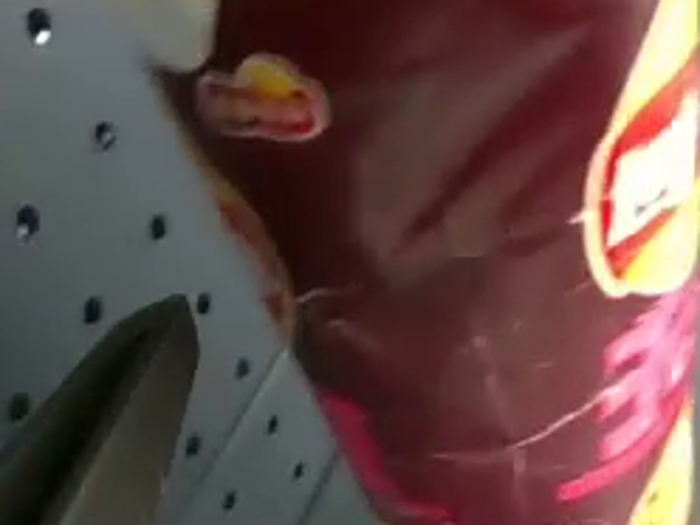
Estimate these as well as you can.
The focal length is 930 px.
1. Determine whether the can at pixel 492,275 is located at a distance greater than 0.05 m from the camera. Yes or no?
yes
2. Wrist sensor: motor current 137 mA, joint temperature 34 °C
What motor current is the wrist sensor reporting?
137 mA
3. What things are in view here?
A shiny dark red package, a grey surface with holes, and a gripper tip.
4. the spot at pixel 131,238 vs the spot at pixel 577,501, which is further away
the spot at pixel 131,238
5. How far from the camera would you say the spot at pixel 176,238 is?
0.216 m
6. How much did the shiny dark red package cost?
I can't tell its price from the photo.
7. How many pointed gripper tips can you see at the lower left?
There is one pointed tip at the lower left.
